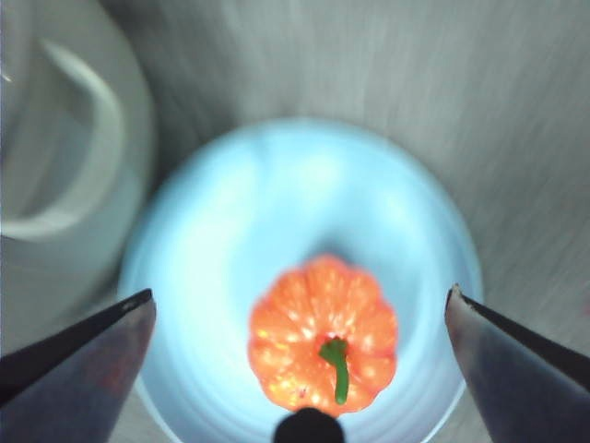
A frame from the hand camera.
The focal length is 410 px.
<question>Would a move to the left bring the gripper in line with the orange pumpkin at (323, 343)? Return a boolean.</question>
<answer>false</answer>
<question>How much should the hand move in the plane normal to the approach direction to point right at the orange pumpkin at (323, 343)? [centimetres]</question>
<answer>right by 1.0cm / down by 5.4cm</answer>
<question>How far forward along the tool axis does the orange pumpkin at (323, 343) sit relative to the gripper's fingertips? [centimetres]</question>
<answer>4.8cm</answer>
